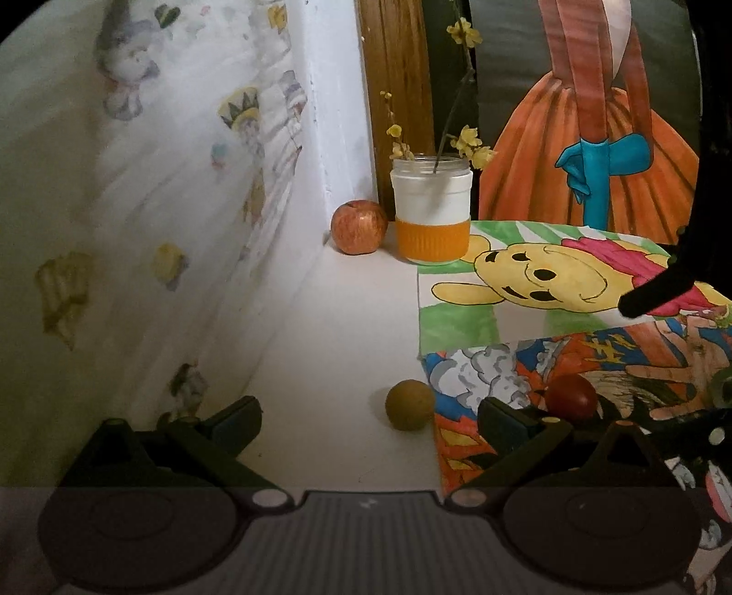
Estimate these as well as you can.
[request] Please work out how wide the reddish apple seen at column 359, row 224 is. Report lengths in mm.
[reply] 63 mm.
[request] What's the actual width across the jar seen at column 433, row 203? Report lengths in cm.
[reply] 7.4 cm.
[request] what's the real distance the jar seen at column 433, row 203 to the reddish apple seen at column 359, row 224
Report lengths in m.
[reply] 0.085 m.
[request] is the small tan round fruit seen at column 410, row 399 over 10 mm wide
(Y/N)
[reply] Y.
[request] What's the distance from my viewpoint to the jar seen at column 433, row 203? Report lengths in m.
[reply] 0.299 m.
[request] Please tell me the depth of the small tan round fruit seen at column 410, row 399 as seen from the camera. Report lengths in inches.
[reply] 6.6 in.
